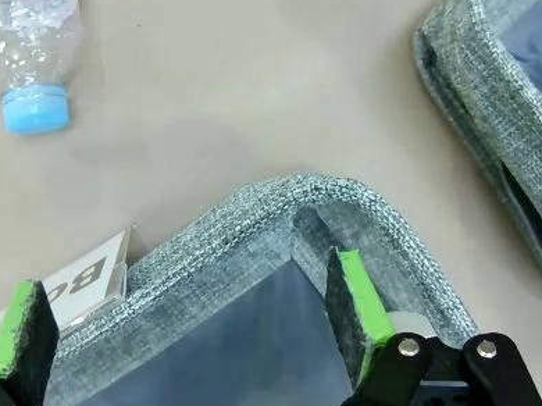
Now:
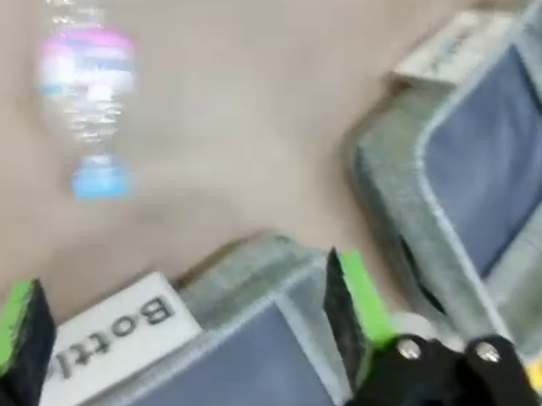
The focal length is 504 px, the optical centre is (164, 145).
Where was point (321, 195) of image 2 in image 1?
[379, 117]
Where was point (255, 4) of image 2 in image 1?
out of view
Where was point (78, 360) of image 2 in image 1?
hidden
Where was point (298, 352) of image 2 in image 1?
hidden
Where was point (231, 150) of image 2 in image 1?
[229, 63]
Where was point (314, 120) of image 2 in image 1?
[354, 11]
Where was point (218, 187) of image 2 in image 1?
[214, 113]
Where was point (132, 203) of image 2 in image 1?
[97, 143]
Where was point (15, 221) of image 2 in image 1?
out of view
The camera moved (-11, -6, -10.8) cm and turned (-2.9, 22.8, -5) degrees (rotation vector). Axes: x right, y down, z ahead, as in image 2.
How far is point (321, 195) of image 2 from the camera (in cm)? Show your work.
Match in image 1: (379, 117)
Lens distortion: too large to triangulate
Depth by eye ≈ 36.7 cm
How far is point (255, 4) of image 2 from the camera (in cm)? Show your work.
Match in image 1: out of view, so can't triangulate
Depth by eye ≈ 36.2 cm
